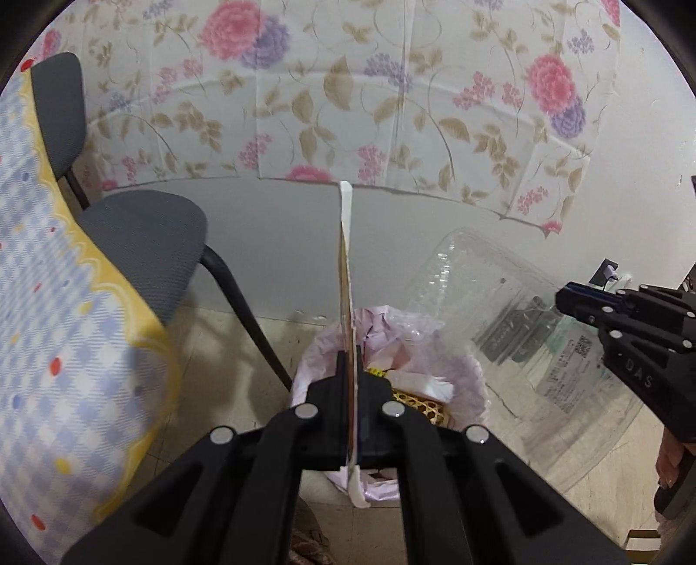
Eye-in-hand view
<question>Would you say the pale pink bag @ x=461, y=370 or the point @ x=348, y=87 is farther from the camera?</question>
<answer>the pale pink bag</answer>
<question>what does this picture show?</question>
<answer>it shows a black gripper holding a thin strip over a lined trash bin, with another black gripper by a clear plastic package on the right.</answer>
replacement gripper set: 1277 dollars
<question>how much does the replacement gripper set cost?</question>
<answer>1277 dollars</answer>
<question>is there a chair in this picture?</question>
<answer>yes, there's a chair on the left side.</answer>
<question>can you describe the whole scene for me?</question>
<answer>a black gripper is holding a thin, pale strip upright above a bin lined with a pale pink bag that has some trash in it. a dark grey chair stands on the left next to a blue and white checked cloth with a yellow border, and a second black gripper on the right is by a clear plastic package. the wall behind has a sheet with pink and purple flowers on it.</answer>
